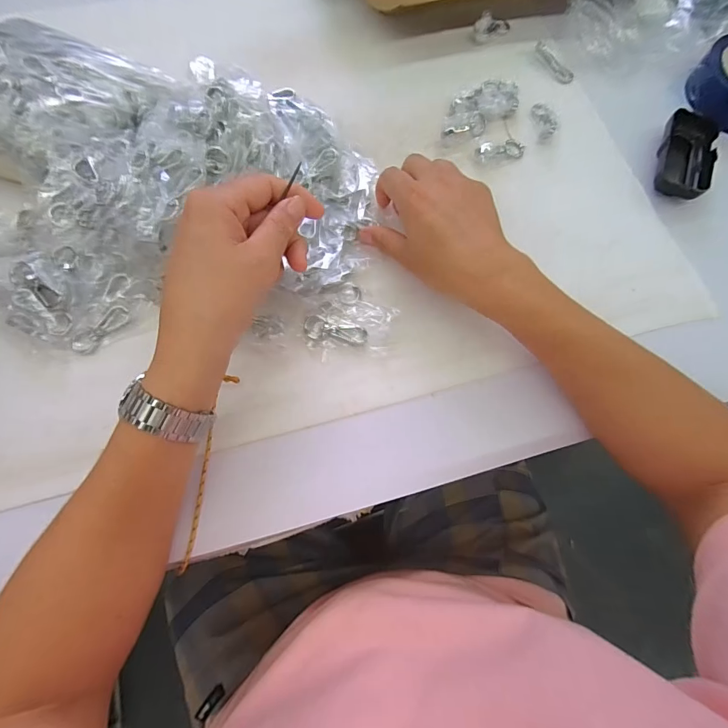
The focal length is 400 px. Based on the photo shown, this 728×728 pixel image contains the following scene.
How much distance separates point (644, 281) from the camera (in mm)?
396

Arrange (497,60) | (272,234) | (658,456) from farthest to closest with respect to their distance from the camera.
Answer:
(497,60), (658,456), (272,234)

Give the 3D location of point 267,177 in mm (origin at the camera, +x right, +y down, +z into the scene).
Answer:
(-68, -132, 286)

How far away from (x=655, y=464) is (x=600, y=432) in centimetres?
4.3

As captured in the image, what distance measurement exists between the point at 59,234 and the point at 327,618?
0.413 metres

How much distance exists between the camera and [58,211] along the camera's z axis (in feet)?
1.197

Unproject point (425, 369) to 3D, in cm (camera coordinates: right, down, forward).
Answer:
(5.6, 0.5, 36.4)

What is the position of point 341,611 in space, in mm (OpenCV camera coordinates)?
(-19, 211, 345)

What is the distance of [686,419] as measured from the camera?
311 mm

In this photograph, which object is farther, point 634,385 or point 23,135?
point 23,135

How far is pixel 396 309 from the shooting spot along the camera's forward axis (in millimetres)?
376

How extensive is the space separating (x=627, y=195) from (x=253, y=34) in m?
0.479

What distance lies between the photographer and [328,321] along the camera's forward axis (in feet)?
1.215

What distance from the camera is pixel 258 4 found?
1.676 ft

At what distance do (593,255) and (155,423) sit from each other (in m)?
0.415

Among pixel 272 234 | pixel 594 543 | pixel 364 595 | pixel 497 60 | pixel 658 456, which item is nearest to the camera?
pixel 272 234

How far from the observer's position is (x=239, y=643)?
1.392ft

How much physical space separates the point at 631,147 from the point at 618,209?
90mm

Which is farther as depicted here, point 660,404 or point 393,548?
point 393,548

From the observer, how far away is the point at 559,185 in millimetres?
430

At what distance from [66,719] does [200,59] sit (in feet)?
1.979

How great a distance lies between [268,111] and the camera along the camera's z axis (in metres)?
0.375

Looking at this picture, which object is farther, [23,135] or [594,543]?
[594,543]
